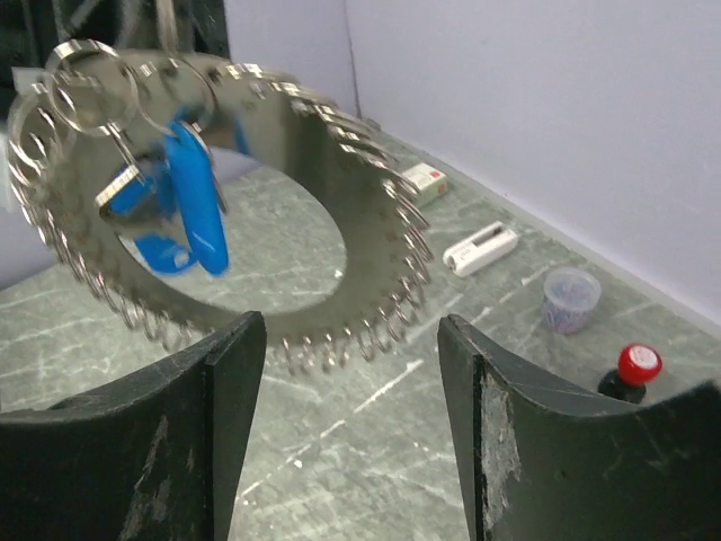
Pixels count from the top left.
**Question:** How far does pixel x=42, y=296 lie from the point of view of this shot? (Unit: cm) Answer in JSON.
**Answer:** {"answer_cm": 65.4}

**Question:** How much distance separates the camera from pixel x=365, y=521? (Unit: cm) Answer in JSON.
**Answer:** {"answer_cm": 40.9}

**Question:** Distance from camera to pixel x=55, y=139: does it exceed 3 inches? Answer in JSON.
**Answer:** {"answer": true}

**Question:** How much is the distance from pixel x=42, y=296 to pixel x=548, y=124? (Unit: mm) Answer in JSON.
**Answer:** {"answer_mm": 764}

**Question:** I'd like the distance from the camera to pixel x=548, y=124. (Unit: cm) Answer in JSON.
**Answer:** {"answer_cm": 58.1}

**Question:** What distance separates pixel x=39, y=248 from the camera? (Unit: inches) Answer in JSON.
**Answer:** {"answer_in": 27.3}

